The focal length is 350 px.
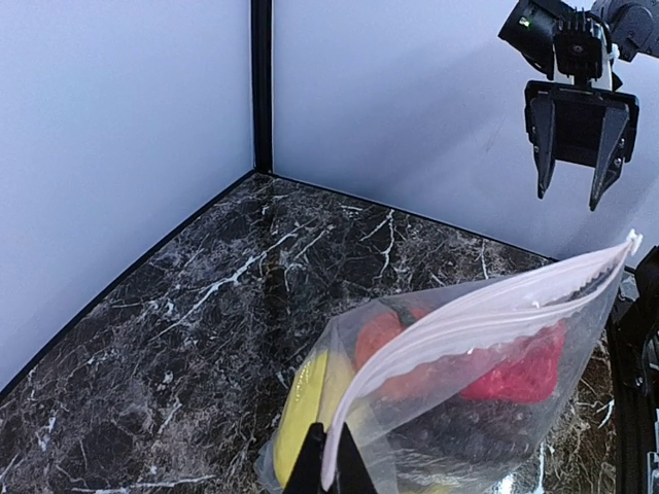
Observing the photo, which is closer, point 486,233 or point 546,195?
point 546,195

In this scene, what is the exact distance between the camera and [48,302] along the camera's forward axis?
1.223 feet

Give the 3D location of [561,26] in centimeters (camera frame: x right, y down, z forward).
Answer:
(15.5, -14.4, 15.9)

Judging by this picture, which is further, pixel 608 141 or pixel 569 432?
pixel 569 432

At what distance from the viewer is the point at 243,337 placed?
16.04 inches

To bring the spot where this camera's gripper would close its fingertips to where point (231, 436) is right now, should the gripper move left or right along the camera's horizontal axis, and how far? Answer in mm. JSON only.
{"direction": "left", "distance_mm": 92}

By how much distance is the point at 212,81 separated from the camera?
1.815 feet

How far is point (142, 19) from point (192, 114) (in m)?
0.192

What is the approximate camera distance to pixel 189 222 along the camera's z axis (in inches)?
22.99

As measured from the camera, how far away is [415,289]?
0.479m

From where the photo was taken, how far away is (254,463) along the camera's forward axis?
0.952 feet

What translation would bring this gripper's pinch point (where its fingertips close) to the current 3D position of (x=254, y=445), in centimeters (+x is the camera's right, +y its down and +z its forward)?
(-6.7, 13.8, 21.3)

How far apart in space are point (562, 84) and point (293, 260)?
1.335 feet

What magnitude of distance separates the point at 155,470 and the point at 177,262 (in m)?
0.304

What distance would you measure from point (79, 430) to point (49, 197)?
0.910 feet

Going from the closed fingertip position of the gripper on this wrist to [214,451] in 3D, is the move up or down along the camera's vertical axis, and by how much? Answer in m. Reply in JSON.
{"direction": "down", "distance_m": 0.144}

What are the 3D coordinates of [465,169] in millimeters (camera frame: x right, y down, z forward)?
(268, -147, 607)

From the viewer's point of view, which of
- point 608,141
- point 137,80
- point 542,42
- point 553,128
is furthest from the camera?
point 137,80

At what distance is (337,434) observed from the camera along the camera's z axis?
7.9 cm

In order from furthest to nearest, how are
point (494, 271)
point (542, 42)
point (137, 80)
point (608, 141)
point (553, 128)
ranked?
point (494, 271), point (137, 80), point (542, 42), point (553, 128), point (608, 141)

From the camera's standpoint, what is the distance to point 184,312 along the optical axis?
0.429 metres

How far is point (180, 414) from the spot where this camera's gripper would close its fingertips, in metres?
0.298

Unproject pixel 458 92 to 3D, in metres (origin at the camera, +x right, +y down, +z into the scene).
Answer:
(0.235, -0.267, 0.531)

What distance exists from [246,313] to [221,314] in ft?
0.105

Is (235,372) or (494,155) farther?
(494,155)

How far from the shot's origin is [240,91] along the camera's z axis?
632mm

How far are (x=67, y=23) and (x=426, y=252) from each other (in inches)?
23.55
